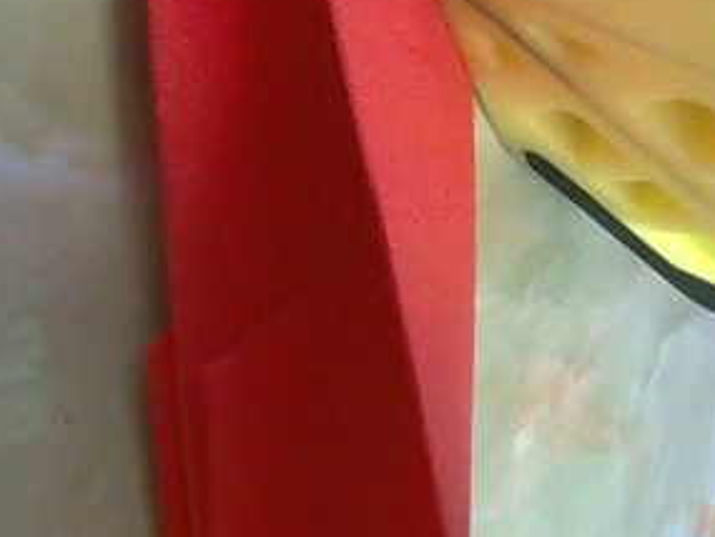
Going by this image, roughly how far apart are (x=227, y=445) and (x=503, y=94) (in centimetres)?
4.7

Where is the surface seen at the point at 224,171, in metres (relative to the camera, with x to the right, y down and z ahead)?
(-0.010, -0.007, 0.076)

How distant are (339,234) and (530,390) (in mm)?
58

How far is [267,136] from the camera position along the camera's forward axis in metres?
0.078

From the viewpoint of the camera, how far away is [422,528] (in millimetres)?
92

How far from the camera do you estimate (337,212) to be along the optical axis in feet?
0.281

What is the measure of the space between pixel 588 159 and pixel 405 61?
1.14 inches

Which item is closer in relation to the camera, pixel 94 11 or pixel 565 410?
pixel 94 11

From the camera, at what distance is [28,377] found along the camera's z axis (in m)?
0.066

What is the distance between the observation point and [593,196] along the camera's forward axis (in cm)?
11.5

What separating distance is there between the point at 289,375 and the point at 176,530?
0.051ft

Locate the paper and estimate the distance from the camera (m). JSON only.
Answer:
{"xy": [304, 164], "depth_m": 0.082}

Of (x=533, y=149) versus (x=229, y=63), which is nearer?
(x=229, y=63)

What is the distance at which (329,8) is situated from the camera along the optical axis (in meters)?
0.078

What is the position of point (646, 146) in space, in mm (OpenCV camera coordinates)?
(28, -12, 93)

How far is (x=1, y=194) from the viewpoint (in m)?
0.063

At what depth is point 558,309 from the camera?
0.139 meters

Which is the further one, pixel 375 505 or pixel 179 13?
pixel 375 505
